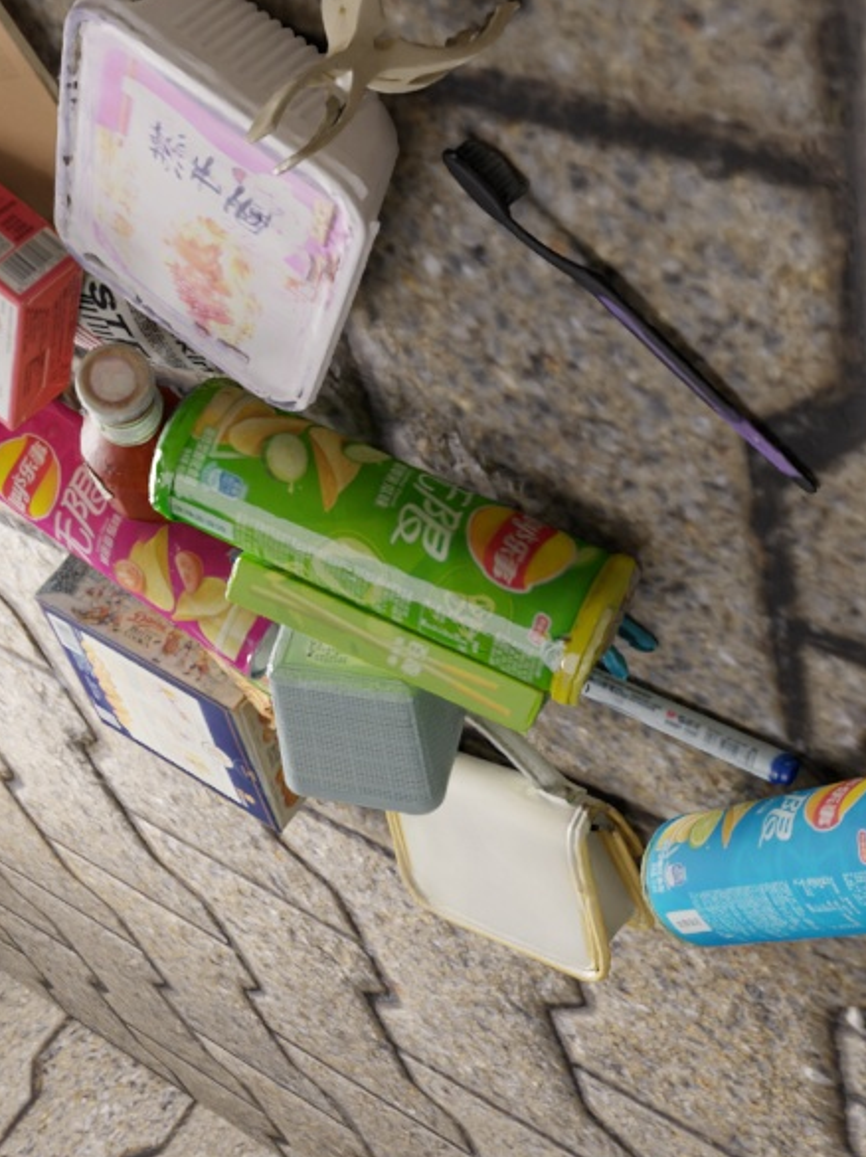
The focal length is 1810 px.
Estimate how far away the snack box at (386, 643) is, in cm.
86.5
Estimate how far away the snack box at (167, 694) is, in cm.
127.3
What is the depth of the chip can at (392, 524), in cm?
81.5
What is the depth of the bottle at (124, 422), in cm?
89.1
